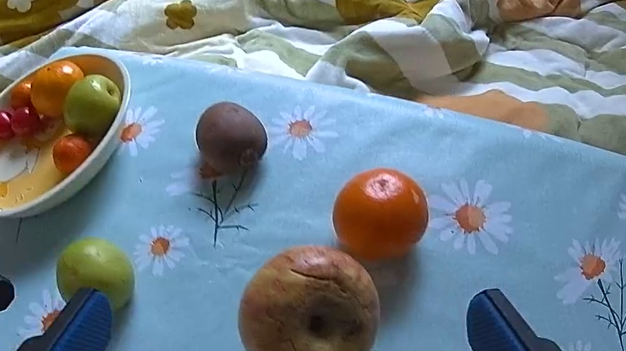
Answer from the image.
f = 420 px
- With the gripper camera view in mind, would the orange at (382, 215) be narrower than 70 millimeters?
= Yes
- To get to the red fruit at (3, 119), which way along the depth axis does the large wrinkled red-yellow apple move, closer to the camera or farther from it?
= farther
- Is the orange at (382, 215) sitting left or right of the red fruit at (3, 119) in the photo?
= right
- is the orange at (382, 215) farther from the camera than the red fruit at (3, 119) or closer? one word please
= closer
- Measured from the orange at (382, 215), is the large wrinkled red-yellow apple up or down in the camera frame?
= down
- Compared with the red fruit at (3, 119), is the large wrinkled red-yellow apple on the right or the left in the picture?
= right
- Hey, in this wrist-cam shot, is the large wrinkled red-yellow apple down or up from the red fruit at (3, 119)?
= down
